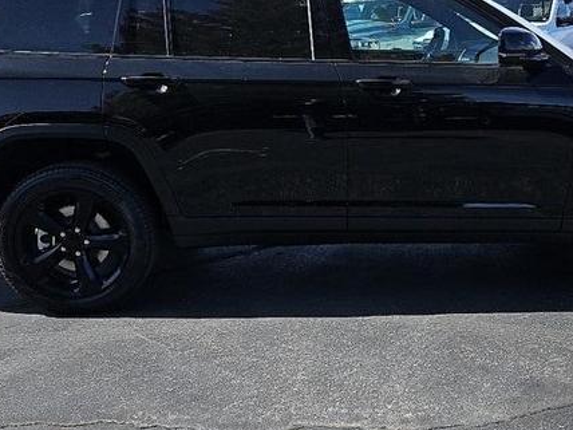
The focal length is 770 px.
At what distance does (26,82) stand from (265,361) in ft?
6.32

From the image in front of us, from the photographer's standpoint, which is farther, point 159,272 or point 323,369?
point 159,272

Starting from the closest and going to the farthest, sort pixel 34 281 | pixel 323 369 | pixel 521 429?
pixel 521 429 < pixel 323 369 < pixel 34 281

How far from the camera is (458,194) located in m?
4.07

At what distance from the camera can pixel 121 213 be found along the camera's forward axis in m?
4.26

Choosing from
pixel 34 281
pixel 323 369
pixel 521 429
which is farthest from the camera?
pixel 34 281

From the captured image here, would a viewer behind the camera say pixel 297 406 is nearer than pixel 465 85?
Yes

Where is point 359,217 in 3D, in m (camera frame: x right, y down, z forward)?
(0.40, 0.01, 4.17)

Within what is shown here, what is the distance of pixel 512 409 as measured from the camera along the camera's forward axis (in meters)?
3.18

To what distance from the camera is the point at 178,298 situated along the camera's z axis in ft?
15.3

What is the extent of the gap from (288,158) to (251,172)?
8.5 inches

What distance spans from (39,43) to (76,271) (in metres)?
1.26

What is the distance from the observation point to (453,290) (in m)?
4.53

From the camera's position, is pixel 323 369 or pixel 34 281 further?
pixel 34 281

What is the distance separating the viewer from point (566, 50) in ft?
13.3

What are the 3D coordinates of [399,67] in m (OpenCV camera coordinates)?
(0.60, -0.78, 3.97)

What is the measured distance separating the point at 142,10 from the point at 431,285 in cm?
230

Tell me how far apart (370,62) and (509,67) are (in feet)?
2.42

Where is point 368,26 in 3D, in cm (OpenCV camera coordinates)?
(44, -102, 405)

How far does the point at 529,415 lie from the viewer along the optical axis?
123 inches

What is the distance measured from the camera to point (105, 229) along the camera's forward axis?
4369 millimetres

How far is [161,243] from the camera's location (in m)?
4.45

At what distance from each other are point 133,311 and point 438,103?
6.80ft
